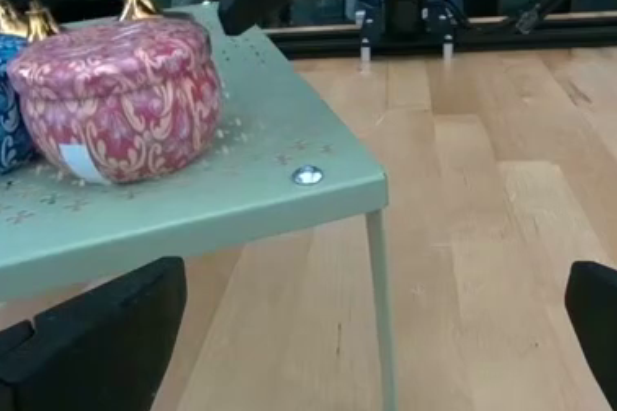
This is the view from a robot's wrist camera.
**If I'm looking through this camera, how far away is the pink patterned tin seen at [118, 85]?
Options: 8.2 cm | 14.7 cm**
14.7 cm

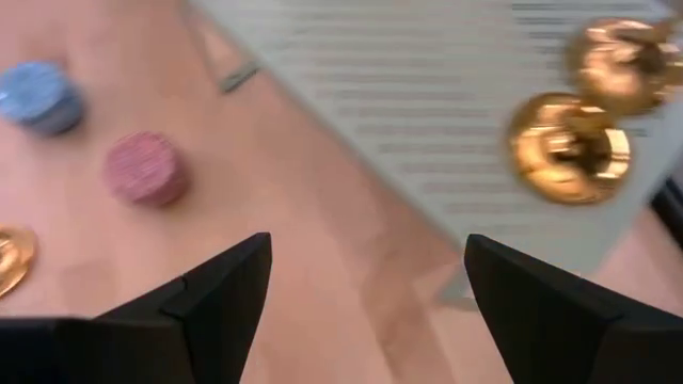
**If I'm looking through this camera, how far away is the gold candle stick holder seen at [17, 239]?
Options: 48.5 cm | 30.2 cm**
30.2 cm

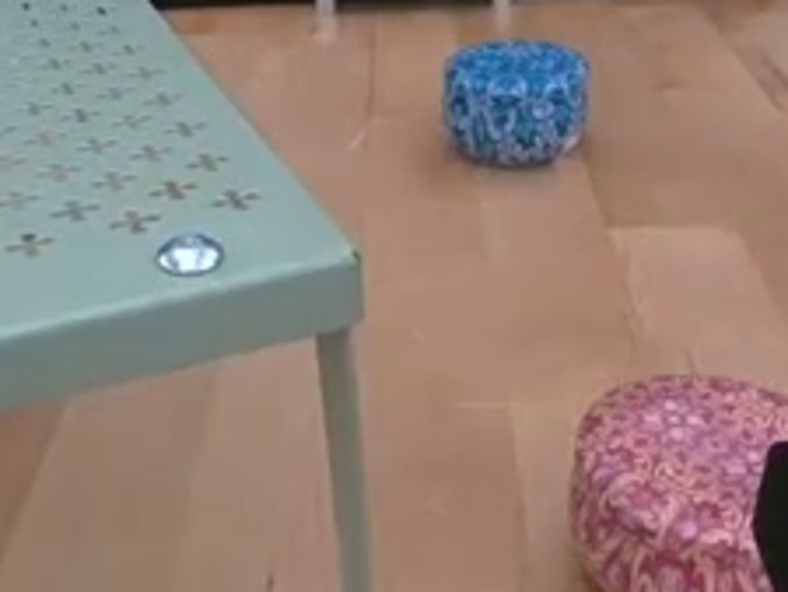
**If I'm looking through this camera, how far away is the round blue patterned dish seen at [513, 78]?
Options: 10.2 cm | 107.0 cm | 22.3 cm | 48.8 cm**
48.8 cm

